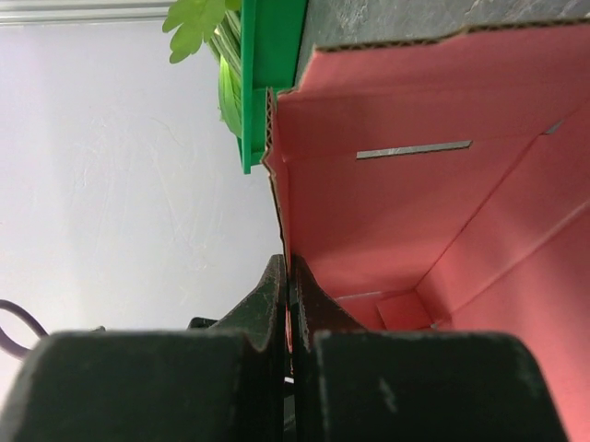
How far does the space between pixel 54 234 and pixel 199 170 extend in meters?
0.294

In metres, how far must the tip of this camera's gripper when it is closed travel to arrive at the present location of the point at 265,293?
0.046

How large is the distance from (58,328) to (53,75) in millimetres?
474

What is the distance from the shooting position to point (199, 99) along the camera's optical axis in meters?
0.708

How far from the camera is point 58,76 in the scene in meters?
0.657

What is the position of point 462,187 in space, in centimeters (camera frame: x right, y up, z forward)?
(5.8, 1.2, 12.3)

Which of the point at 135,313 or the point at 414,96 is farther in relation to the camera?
the point at 135,313

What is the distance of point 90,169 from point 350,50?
0.724m

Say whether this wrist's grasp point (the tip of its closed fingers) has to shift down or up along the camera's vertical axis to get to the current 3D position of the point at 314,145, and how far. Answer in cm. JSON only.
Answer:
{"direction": "up", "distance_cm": 3.9}

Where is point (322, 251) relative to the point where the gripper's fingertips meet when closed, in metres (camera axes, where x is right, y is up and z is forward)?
(0.014, 0.005, 0.003)

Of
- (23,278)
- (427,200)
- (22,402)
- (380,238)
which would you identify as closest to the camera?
(22,402)

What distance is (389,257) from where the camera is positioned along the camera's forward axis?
0.164 metres

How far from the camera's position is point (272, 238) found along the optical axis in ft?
2.448

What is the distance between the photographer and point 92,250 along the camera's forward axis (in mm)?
687

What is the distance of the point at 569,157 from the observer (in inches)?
3.90

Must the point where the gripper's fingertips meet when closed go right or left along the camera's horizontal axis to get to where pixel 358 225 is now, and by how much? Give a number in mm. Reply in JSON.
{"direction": "right", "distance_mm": 27}

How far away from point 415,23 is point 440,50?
0.381 feet

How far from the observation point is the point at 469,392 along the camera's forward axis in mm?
31

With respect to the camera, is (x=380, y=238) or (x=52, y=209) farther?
(x=52, y=209)

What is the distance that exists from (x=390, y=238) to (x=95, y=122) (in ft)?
2.290

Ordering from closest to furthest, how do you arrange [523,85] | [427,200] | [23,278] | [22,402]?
[22,402]
[523,85]
[427,200]
[23,278]

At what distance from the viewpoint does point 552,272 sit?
0.110 meters

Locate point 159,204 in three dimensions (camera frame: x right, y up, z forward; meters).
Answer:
(-0.264, 0.033, 0.707)

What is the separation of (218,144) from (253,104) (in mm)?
319

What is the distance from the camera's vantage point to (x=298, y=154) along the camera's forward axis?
10.3 cm

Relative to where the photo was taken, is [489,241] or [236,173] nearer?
[489,241]

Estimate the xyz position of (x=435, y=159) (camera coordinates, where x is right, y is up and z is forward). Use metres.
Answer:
(0.044, 0.019, 0.111)
